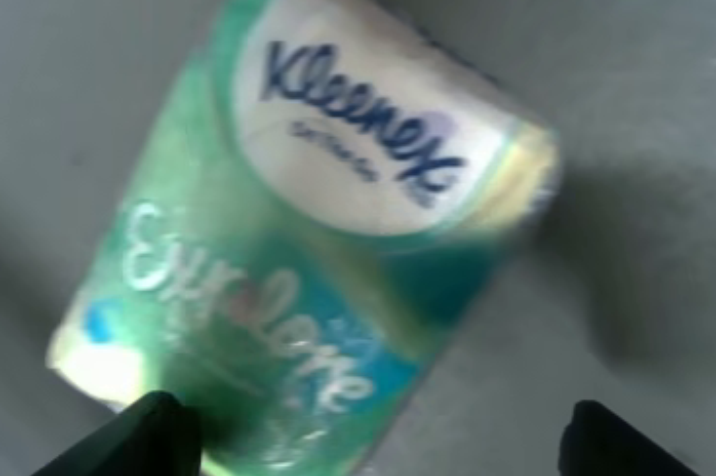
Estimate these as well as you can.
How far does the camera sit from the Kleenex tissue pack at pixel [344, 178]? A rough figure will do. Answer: 3 inches from the camera.
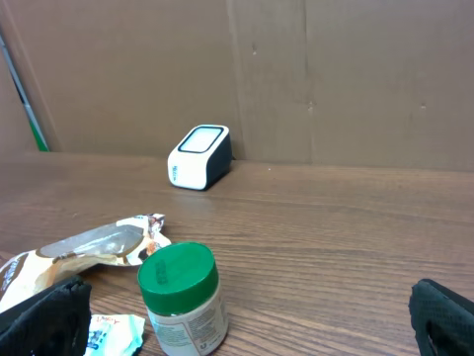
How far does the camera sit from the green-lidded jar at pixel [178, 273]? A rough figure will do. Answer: 10 inches from the camera.
